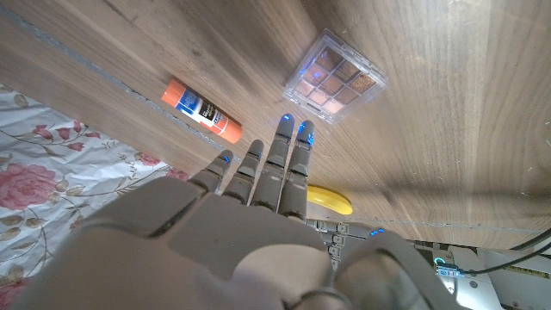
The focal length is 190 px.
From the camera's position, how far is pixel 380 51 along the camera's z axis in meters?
0.15

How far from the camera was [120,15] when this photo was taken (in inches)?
6.99

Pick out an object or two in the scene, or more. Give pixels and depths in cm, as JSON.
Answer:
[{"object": "eyeshadow palette", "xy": [335, 79], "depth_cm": 17.8}]

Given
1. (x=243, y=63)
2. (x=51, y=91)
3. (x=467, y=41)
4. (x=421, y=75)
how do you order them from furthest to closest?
(x=51, y=91) → (x=243, y=63) → (x=421, y=75) → (x=467, y=41)

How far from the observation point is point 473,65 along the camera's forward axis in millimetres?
149

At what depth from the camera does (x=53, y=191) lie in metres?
0.39

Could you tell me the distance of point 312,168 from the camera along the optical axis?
36.4cm

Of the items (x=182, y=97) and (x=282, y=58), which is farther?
(x=182, y=97)

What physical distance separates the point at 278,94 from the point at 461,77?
0.16 metres

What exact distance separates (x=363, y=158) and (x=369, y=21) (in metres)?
0.19

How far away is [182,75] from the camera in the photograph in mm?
227

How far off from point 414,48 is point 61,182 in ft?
2.02

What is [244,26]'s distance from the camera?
16.2 centimetres

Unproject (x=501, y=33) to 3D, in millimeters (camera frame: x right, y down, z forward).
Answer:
(148, -79, 128)

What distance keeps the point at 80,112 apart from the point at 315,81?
465mm

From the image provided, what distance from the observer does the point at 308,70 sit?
7.00 inches

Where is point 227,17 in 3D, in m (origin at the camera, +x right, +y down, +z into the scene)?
(-0.042, -0.110, 0.159)

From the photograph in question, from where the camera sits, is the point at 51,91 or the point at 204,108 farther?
the point at 51,91
